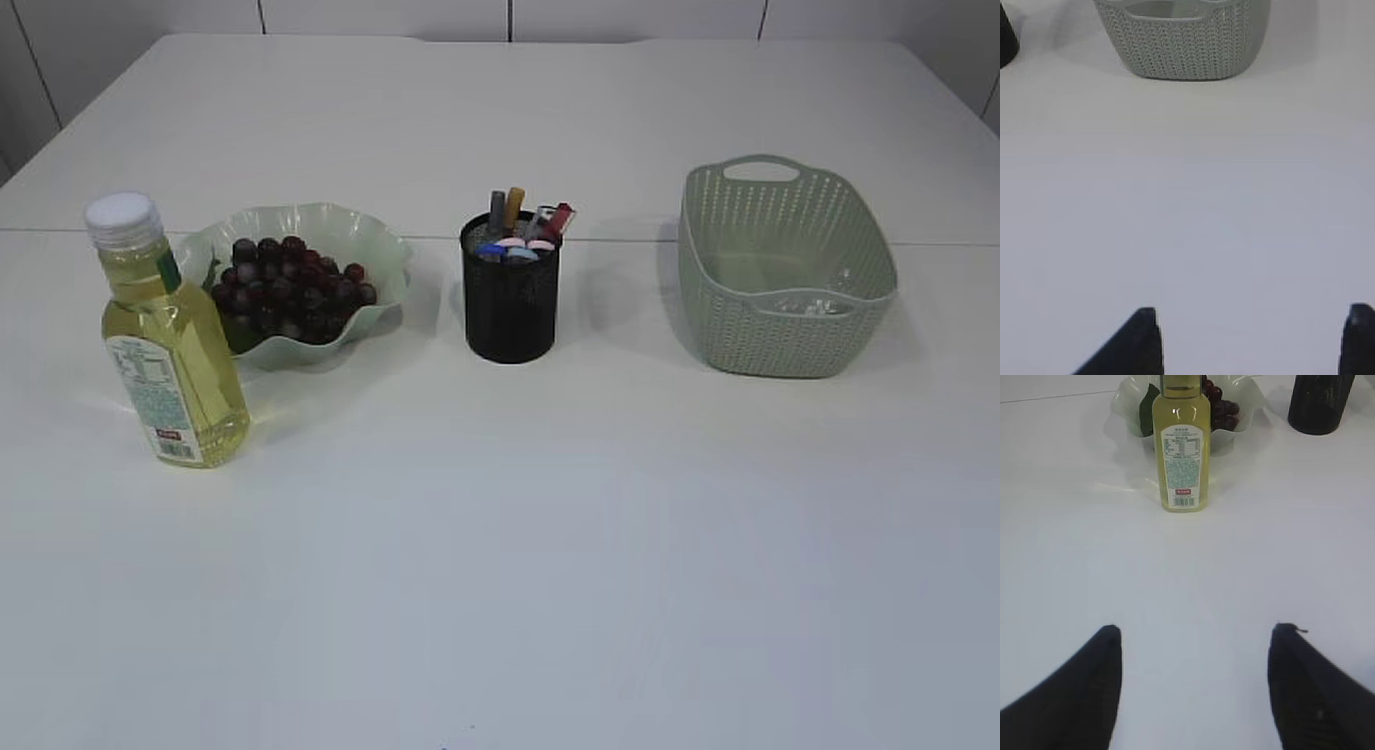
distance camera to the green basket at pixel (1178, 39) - 47.2 centimetres
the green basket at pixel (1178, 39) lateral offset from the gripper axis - left: 5.6 centimetres
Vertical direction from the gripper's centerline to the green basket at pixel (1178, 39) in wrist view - up
